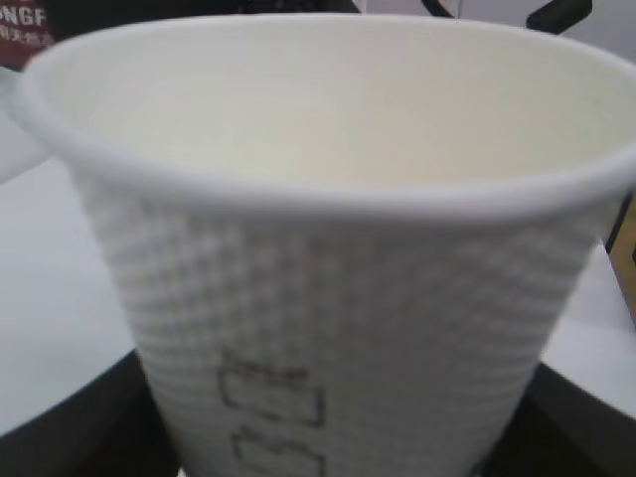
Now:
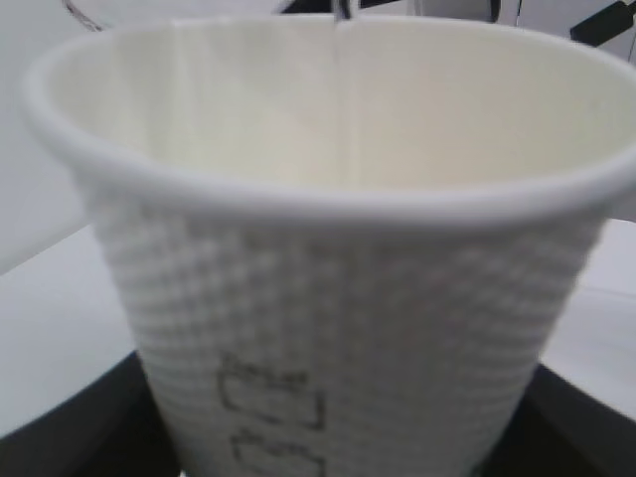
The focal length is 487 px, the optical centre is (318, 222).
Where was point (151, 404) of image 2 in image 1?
on the gripper
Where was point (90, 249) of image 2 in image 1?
[12, 204]
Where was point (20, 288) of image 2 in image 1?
out of view
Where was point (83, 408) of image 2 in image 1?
on the gripper
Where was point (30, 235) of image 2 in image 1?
out of view
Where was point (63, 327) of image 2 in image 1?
out of view
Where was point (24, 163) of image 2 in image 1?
out of view
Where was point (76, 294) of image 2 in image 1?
out of view
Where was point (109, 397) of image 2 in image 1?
on the gripper
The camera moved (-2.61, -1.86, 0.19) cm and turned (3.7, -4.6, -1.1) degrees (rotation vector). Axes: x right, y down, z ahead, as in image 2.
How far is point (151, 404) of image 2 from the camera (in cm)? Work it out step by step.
In image 1: it moves with the camera, so can't triangulate
Depth by eye ~ 7.5 cm
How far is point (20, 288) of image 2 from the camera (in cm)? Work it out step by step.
In image 1: out of view, so can't triangulate
Depth by eye ~ 42.9 cm
